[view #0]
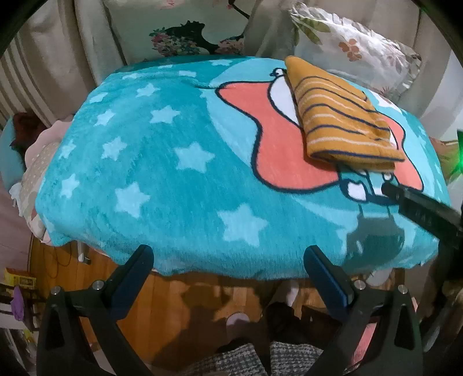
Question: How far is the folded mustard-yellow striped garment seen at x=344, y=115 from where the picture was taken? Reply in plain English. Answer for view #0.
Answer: About 22.8 centimetres.

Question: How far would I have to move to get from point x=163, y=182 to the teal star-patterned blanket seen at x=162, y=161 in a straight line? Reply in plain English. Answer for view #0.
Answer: About 3.5 centimetres apart.

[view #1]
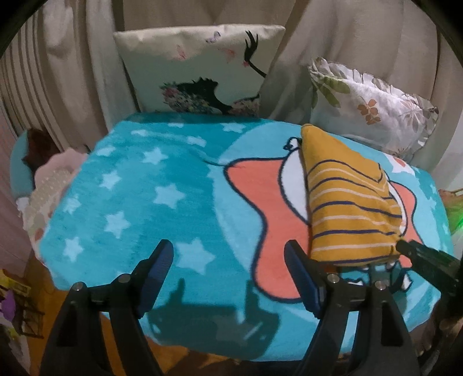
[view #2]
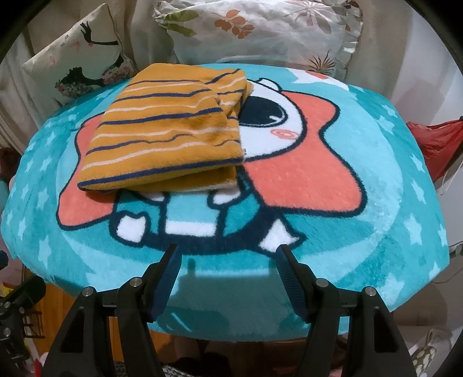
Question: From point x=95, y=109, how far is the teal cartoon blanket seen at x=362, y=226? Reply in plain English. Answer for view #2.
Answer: Estimated: 55.4 centimetres.

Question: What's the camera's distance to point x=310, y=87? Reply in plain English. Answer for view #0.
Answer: 24.4 centimetres.

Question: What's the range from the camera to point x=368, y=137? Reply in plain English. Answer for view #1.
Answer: 38.8 centimetres or so.

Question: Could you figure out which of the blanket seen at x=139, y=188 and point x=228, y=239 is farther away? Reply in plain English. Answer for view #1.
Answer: The blanket seen at x=139, y=188, by depth.

